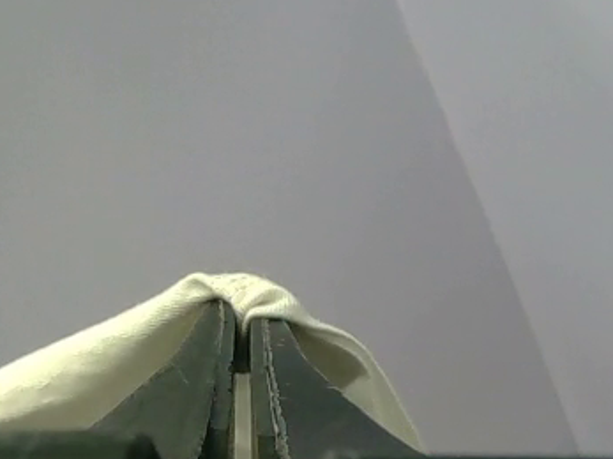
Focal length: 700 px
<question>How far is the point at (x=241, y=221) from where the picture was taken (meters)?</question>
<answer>Approximately 0.825 meters.</answer>
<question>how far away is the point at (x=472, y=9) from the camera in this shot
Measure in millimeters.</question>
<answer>Approximately 704 millimeters.</answer>
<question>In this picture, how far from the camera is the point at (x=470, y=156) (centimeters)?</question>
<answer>Approximately 86.1 centimeters.</answer>
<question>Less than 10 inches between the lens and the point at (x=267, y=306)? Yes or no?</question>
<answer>Yes.</answer>
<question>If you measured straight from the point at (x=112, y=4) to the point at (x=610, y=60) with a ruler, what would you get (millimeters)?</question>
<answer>Approximately 501 millimeters.</answer>
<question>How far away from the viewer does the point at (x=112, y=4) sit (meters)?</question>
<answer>Approximately 0.748 meters.</answer>
